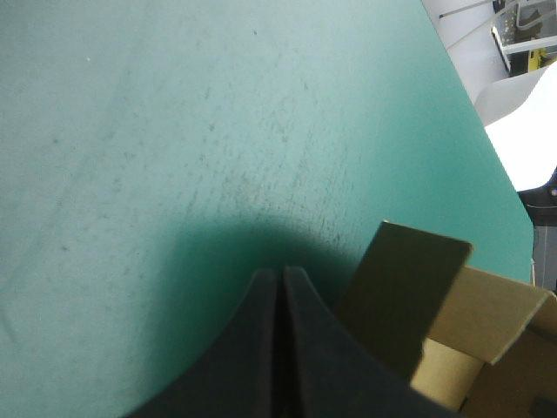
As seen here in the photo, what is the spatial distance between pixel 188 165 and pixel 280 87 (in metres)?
0.108

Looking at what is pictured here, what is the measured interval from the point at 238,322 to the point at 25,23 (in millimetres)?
181

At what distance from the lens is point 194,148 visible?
0.266m

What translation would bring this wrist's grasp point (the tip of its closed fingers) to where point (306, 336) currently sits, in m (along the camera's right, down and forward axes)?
(0.004, -0.003, -0.038)

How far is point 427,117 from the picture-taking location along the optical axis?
0.539m

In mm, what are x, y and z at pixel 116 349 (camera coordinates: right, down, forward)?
(-83, 84, 226)

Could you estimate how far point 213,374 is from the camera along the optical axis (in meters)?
0.070

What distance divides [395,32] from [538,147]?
1023mm

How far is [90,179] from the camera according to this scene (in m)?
0.217

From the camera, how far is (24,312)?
0.194 meters

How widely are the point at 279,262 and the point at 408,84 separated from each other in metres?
0.290

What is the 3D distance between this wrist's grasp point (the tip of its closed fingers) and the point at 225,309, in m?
0.174

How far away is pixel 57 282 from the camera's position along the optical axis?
20.5 cm

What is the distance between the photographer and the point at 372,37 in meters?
0.436

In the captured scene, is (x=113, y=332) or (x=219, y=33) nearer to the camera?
(x=113, y=332)

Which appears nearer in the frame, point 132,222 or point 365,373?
point 365,373

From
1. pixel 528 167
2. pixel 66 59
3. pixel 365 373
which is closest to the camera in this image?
pixel 365 373

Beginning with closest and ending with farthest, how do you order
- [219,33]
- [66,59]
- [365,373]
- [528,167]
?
[365,373] < [66,59] < [219,33] < [528,167]

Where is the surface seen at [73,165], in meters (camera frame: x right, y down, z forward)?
(-0.098, -0.011, 0.211)

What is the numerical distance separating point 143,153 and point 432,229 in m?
0.416

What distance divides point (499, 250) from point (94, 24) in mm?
761

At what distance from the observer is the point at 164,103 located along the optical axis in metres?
0.250

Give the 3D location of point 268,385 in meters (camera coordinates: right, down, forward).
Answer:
(-0.001, 0.031, 0.068)

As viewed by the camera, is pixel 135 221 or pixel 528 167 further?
pixel 528 167

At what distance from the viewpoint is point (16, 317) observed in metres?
0.191

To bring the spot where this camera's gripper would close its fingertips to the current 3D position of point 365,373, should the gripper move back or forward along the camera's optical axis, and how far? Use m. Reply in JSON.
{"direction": "back", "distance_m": 0.051}

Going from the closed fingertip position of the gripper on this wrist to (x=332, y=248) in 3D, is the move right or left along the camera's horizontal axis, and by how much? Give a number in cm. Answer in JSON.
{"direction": "right", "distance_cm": 4.9}
